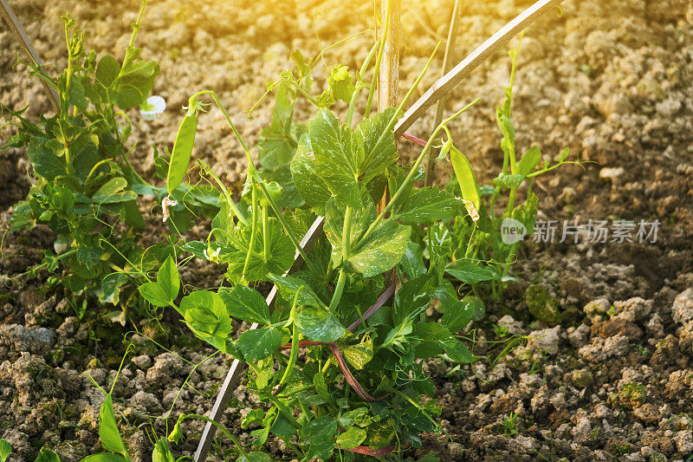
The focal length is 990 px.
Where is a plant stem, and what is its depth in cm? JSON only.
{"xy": [256, 177], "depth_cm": 83.3}
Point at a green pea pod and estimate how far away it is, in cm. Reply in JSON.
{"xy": [181, 152], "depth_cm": 82.3}
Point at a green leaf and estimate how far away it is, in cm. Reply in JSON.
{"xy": [335, 157], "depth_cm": 83.8}
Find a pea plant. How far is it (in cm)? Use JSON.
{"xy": [333, 276], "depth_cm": 92.6}
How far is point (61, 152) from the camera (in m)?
1.151
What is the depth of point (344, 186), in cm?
84.5
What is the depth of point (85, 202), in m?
1.157
